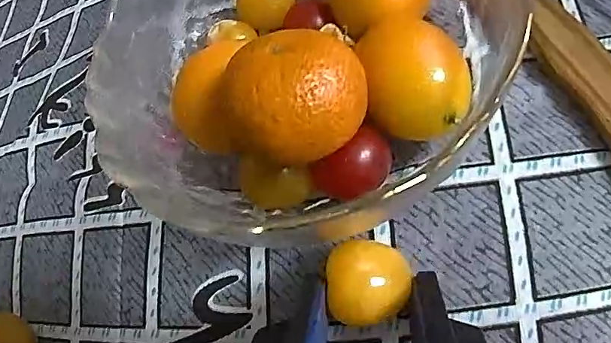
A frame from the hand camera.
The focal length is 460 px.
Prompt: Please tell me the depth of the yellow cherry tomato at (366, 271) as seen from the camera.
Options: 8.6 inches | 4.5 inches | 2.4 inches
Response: 4.5 inches

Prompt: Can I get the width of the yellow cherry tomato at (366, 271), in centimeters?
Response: 2.2 centimeters

